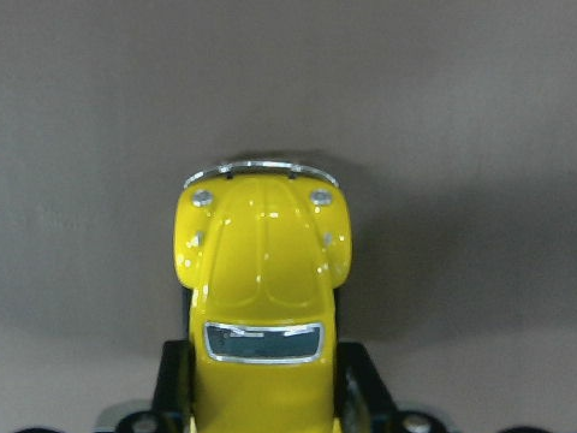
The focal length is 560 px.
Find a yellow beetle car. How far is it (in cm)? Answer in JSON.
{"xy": [262, 242], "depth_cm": 14.1}
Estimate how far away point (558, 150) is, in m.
0.161
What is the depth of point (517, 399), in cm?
17.5
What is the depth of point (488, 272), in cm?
16.8
